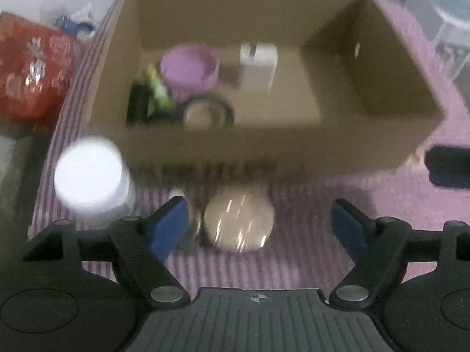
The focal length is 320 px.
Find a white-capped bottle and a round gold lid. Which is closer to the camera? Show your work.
White-capped bottle: pixel (87, 179), depth ≈ 17.0 cm
Round gold lid: pixel (239, 222), depth ≈ 23.9 cm
Compare the depths: 17.0 < 23.9
Closer to the camera: white-capped bottle
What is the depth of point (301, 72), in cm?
40.5
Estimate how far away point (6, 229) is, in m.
0.64
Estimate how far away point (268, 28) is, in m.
0.39
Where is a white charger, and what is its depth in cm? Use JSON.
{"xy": [257, 62], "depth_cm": 33.8}
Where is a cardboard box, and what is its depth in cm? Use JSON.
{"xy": [267, 139], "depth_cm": 23.1}
